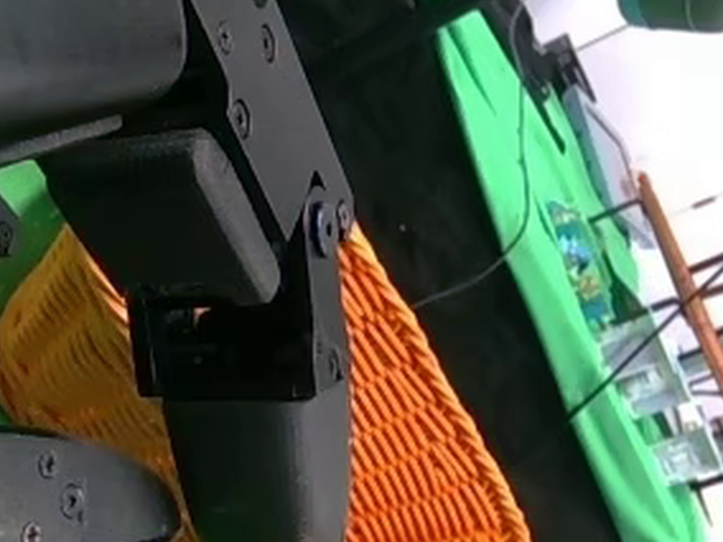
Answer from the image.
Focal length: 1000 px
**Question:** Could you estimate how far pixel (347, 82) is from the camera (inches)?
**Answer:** 34.8 in

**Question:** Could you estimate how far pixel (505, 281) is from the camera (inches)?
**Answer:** 37.5 in

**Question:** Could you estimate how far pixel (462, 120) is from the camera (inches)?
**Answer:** 35.1 in

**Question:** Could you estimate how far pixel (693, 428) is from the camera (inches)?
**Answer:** 43.2 in

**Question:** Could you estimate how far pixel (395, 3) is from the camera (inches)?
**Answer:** 33.6 in

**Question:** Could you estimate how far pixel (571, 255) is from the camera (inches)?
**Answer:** 41.8 in

